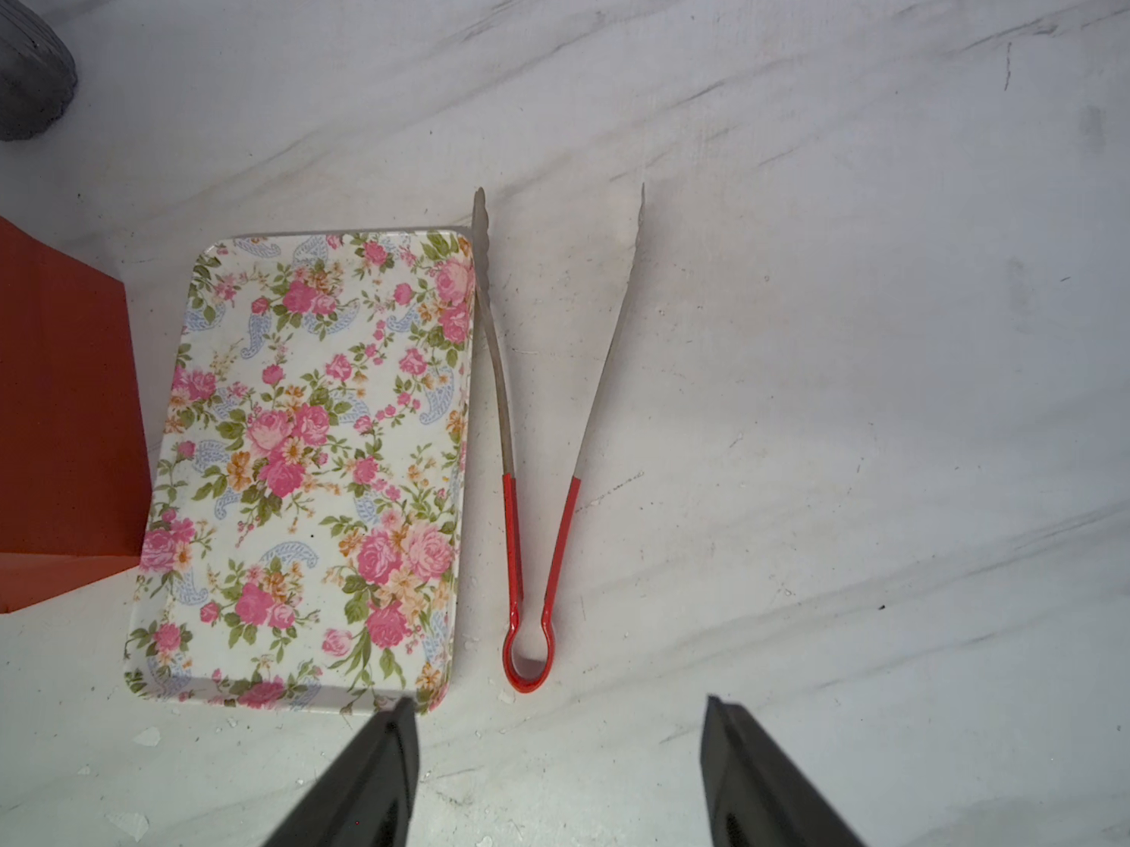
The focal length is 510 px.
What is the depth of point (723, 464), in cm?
32.4
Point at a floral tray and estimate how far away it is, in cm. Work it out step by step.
Location: (301, 547)
Edges: (285, 706), (317, 235)
Span in the image = √((317 - 285)² + (706 - 235)²) = 472 px
Real span ≈ 30.0 cm
Distance = focal length × real span / span in the image = 510 × 30.0 / 472 = 32.4 cm
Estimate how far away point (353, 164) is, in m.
0.40
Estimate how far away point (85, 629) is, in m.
0.35
